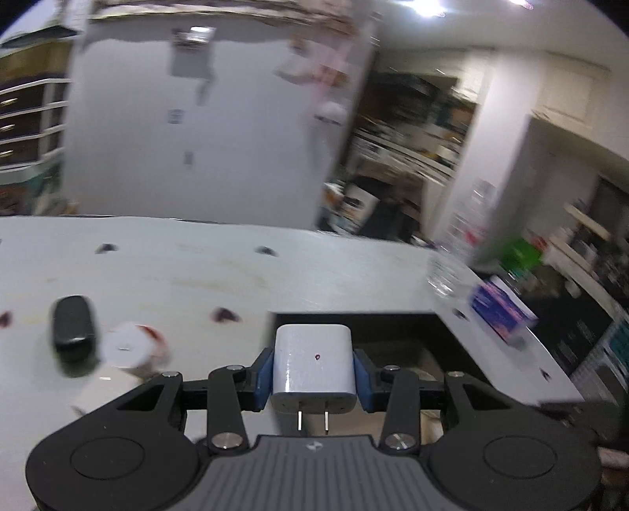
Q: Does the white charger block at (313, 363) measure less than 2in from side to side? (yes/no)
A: Yes
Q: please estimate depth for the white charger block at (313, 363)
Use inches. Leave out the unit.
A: 4.8
